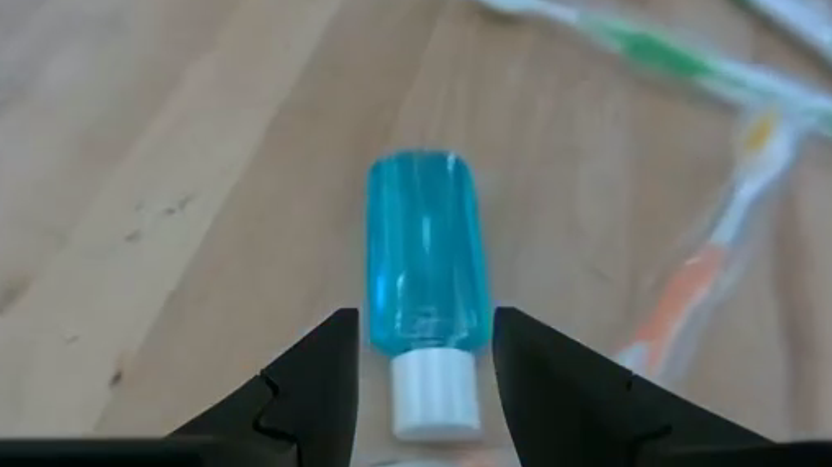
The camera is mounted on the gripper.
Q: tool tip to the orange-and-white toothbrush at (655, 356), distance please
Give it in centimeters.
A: about 8.1cm
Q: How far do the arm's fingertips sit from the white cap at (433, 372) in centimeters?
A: about 3.0cm
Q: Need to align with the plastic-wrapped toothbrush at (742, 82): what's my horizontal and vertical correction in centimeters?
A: right by 14.3cm, up by 3.9cm
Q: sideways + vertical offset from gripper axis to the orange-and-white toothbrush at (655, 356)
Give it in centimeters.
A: right by 6.9cm, down by 2.8cm
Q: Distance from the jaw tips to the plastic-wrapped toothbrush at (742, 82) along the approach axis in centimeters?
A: about 13.2cm
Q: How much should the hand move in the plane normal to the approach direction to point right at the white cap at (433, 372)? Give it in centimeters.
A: right by 0.5cm, down by 2.4cm
